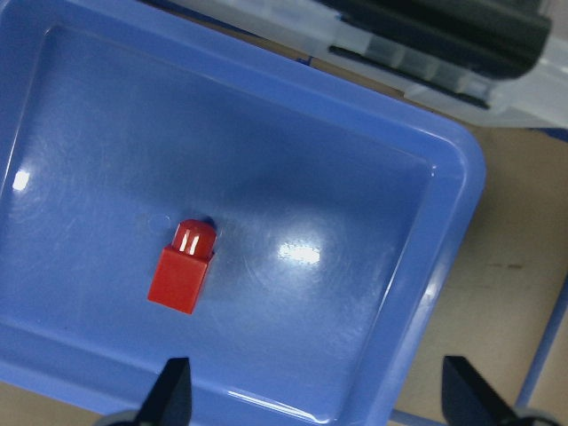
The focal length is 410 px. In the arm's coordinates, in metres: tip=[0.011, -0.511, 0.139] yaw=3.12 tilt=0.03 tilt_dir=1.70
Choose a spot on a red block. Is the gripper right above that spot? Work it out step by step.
Red block: pixel (184, 261)
Spot straight below the gripper: (302, 267)
Offset right in the image ≈ -0.078 m
Offset up in the image ≈ 0.014 m
Image right, in the arm's axes = (cos(yaw), sin(yaw)) = (cos(3.12), sin(3.12)) = (-1.000, 0.022)
Image up, in the arm's axes = (-sin(yaw), cos(yaw)) = (-0.022, -1.000)
Move = offset right × image right + offset up × image up = -0.078 × (-1.000, 0.022) + 0.014 × (-0.022, -1.000) = (0.078, -0.016) m
Goal = tip + move = (0.011, -0.511) + (0.078, -0.016) = (0.089, -0.527) m
Distance to move = √(0.078² + (-0.016)²) = 0.080 m
Lined up (within 0.02 m)? 0.080 ≥ 0.02, so no
